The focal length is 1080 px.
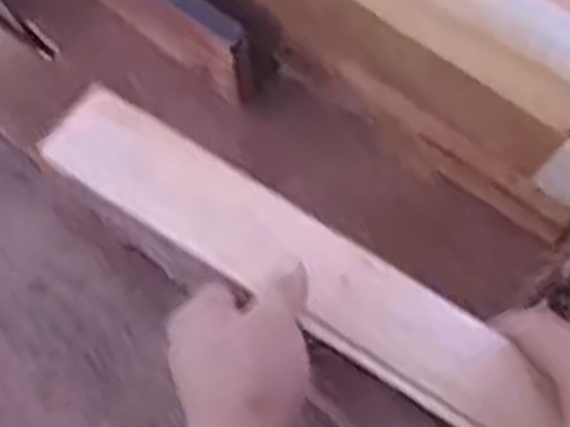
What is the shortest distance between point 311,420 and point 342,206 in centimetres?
14.5

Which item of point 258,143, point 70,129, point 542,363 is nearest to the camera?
point 542,363

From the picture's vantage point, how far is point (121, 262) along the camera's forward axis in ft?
2.33

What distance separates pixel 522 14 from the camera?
2.085ft

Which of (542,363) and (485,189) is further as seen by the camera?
(485,189)

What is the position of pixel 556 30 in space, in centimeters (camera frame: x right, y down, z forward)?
(15.6, -10.5, 63.2)

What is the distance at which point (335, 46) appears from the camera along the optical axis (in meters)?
0.69

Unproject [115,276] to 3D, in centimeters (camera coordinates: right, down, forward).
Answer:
(-11.1, 4.1, 70.7)

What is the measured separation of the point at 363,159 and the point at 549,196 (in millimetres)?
132

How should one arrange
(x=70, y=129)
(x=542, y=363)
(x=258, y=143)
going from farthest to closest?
(x=258, y=143)
(x=70, y=129)
(x=542, y=363)

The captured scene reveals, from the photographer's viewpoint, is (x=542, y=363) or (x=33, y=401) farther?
(x=33, y=401)

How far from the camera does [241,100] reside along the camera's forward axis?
0.74 metres

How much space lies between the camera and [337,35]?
27.33 inches

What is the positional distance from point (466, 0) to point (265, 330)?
0.23 meters

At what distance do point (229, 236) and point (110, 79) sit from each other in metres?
0.17

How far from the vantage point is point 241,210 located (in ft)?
2.11

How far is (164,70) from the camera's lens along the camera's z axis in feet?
2.43

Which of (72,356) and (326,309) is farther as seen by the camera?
(72,356)

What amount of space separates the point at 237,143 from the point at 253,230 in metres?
0.11

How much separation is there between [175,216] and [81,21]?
0.651 ft

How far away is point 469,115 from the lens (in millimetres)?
684

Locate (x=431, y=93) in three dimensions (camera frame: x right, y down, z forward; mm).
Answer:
(92, -76, 689)

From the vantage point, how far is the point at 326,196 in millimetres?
727
